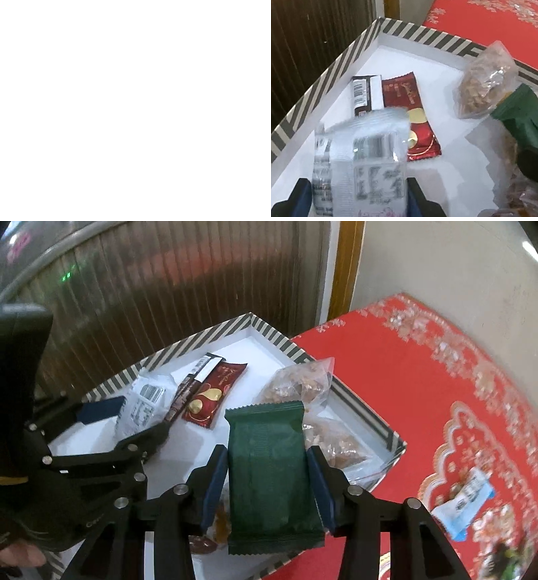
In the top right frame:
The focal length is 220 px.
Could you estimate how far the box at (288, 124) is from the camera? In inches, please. 5.1 in
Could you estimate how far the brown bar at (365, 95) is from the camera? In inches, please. 6.9 in
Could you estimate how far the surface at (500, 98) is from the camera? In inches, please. 6.5 in
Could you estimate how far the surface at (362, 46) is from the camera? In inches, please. 7.6 in
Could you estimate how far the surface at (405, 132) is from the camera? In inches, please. 4.5 in
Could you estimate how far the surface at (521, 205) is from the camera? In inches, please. 4.4 in
